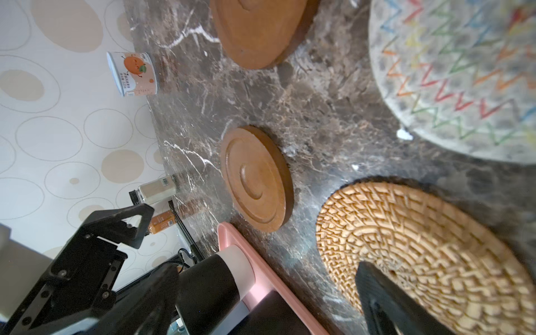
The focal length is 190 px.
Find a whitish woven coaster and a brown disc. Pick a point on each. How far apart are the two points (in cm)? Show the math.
Whitish woven coaster: pixel (382, 224), depth ≈ 10.9 cm
Brown disc: pixel (255, 172), depth ≈ 19.1 cm
Gap across the image ≈ 8.3 cm
Depth gap = 19.1 − 10.9 = 8.2 cm
Total distance = √(gap across the image² + depth gap²) = √(8.3² + 8.2²) = 11.7 cm
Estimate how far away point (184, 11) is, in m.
0.22
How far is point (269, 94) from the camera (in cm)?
15.5
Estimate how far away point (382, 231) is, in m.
0.11
